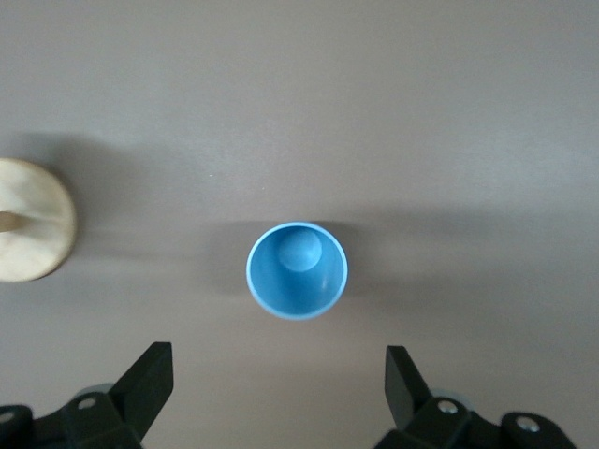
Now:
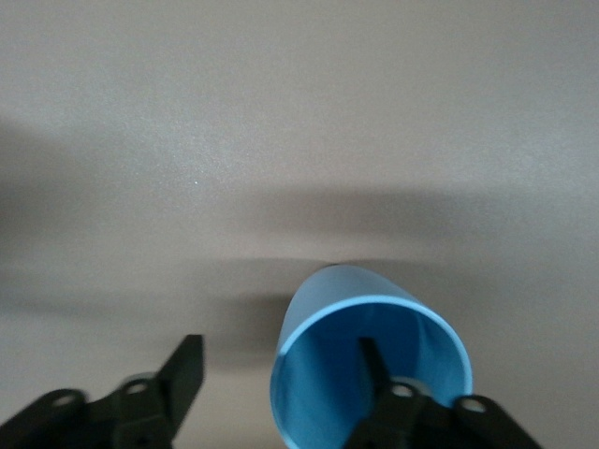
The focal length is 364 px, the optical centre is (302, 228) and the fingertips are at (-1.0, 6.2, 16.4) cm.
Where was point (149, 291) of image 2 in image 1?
[183, 243]
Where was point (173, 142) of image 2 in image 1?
[197, 151]
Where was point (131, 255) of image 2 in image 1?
[172, 221]
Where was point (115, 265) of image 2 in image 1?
[162, 227]
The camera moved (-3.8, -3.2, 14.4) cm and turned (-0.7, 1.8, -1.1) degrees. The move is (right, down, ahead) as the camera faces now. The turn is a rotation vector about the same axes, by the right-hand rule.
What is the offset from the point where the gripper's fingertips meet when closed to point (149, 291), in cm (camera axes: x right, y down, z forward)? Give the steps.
Same point in image 1: (183, 243)
Lens distortion: small
Corrected for the turn = (183, 243) rotated by (0.7, -1.8, 1.1) degrees = (170, 236)
Disparity in y = 236 - 291 = -55 px
Pixels from centre = 236 - 228 = 8 px
Depth = (focal length × move down - pixels from centre × move ahead) / disparity = (364 × (-3.2) - 8 × 14.4) / (-55) = (-1164.8 - 115.2) / (-55) = -1280 / (-55) = 23.3 cm
Right of the camera = (x - centre x) × depth / focal length = (149 - 302) × 23.3 / 364 = -9.8 cm
Down from the camera = (y - centre y) × depth / focal length = (291 - 228) × 23.3 / 364 = 4.0 cm
From the fingertips = (right, down, depth) - fingertips = (-9.8, 4.0, 23.3) - (-1.0, 6.2, 16.4) = (-8.8, -2.2, 6.9) cm
Between the fingers? no
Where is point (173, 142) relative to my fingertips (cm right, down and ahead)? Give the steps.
Same point in image 1: (197, 151)
Lens distortion: small
Corrected for the turn = (197, 151) rotated by (0.7, -1.8, 1.1) degrees = (186, 143)
Disparity in x = 186 - 173 = 13 px
Pixels from centre = 186 - 302 = -116 px
Depth = (focal length × move right - pixels from centre × move ahead) / disparity = (364 × (-3.8) - (-116) × 14.4) / 13 = (-1383.2 - (-1670.4)) / 13 = 287.2 / 13 = 22.1 cm
Right of the camera = (x - centre x) × depth / focal length = (173 - 302) × 22.1 / 364 = -7.8 cm
Down from the camera = (y - centre y) × depth / focal length = (142 - 228) × 22.1 / 364 = -5.2 cm
From the fingertips = (right, down, depth) - fingertips = (-7.8, -5.2, 22.1) - (-1.0, 6.2, 16.4) = (-6.8, -11.4, 5.7) cm
Between the fingers? no
